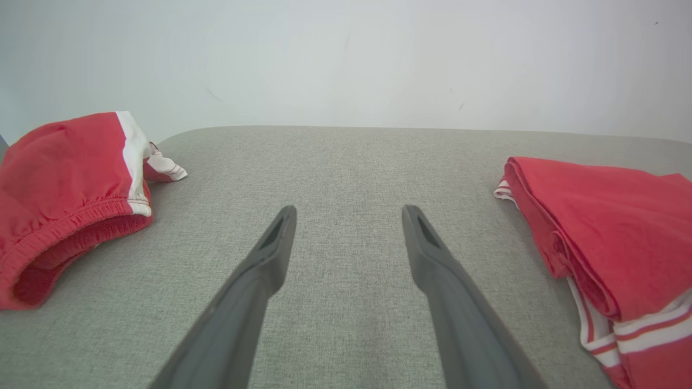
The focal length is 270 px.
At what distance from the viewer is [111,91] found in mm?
614

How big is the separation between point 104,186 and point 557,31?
0.79 meters

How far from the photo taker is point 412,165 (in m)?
0.33

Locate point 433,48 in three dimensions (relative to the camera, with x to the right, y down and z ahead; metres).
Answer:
(0.187, -0.336, 0.545)

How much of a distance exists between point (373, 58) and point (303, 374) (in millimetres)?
591

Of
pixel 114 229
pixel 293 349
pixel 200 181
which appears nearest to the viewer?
pixel 293 349

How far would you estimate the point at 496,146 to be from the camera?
38.3 cm

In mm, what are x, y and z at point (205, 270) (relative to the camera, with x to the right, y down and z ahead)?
(-114, 52, 210)

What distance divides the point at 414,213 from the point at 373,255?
4.84 inches

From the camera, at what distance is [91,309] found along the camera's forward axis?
18.5 cm

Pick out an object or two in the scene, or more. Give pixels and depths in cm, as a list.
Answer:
- garment [610, 238]: 18.2 cm

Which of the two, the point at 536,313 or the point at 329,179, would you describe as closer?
the point at 536,313

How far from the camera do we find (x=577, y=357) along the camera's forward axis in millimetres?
161

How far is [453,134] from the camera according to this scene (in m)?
0.42

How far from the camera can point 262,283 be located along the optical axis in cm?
7.7

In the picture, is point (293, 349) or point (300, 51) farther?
point (300, 51)

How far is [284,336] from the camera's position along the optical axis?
0.17m

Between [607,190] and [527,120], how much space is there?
0.49m
